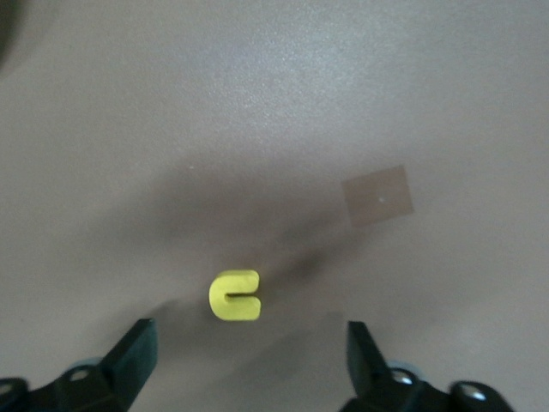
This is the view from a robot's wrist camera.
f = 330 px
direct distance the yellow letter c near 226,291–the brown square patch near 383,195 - 3.5in
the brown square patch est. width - 1.2in
